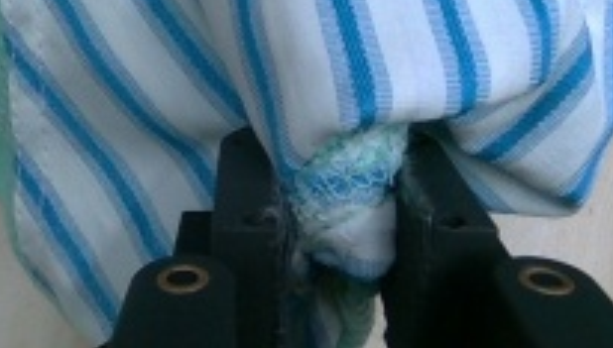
What's the depth of the surface at x=144, y=322 in this frame? Give it in metres. Tell me briefly. The camera depth at the surface at x=144, y=322 is 0.063 meters.
What's the depth of the surface at x=194, y=156 in this frame? Give it in metres. Tell me briefly. The camera depth at the surface at x=194, y=156 is 0.106 meters.
What's the depth of the surface at x=349, y=182 in this frame? Give it in metres. Tell me briefly. The camera depth at the surface at x=349, y=182 is 0.088 meters.
What's the depth of the surface at x=590, y=7 in this frame? Give it in metres. Tell me briefly. The camera depth at the surface at x=590, y=7 is 0.091 meters.
